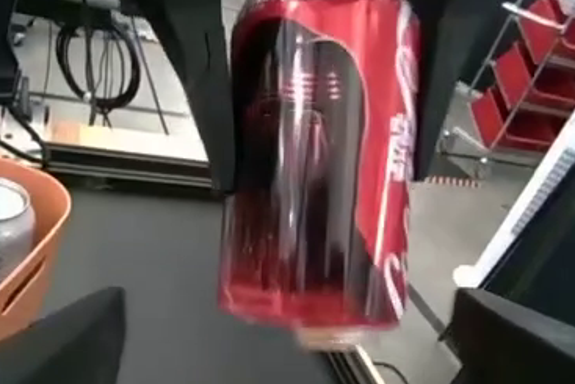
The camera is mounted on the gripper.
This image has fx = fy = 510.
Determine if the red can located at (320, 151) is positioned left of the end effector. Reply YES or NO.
NO.

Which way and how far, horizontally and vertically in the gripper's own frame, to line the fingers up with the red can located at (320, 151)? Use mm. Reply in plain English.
The sideways and vertical offset from the gripper's axis to the red can located at (320, 151) is 14 millimetres to the right and 22 millimetres up.

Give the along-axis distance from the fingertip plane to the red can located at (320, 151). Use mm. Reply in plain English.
The forward offset of the red can located at (320, 151) from the gripper's fingertips along the approach axis is 56 millimetres.

